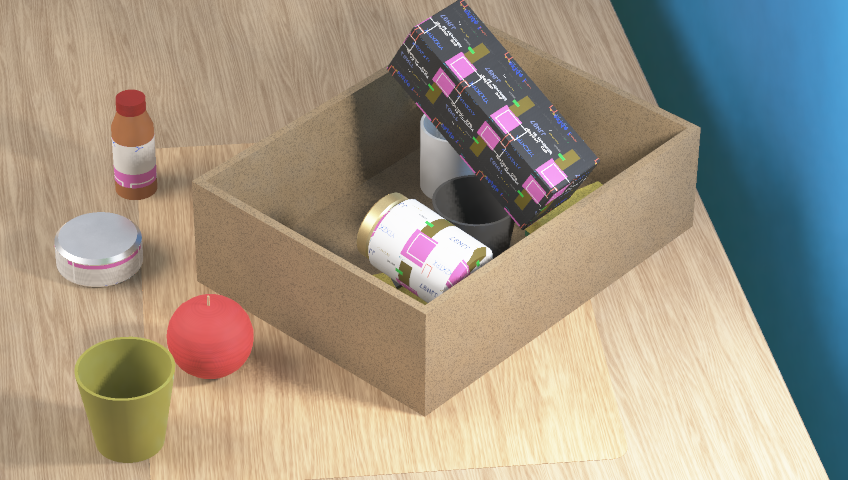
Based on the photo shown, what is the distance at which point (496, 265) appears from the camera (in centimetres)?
252.2

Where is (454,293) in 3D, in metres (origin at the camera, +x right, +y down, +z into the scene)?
(0.027, 0.048, 2.488)

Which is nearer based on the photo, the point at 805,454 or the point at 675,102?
the point at 805,454

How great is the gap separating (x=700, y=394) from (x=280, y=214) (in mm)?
467

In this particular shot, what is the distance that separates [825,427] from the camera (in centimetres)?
276.2

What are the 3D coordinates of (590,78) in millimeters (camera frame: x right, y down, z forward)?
(167, -162, 2770)

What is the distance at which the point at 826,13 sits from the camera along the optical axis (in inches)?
102.92

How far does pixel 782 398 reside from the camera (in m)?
2.56

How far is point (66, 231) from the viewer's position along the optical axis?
2.70 meters

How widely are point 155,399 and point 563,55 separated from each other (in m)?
0.78

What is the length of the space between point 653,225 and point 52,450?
63.5 centimetres

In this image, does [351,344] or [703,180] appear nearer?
[351,344]

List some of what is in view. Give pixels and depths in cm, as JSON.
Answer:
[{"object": "bottle", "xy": [133, 147], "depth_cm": 276.4}, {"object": "box", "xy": [492, 113], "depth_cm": 259.6}]

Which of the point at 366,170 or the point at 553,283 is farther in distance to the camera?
the point at 366,170

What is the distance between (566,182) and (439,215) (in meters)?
0.12

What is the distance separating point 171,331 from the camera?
2548 mm

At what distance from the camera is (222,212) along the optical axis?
2.61 meters

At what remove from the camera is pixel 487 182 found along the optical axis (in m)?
2.64
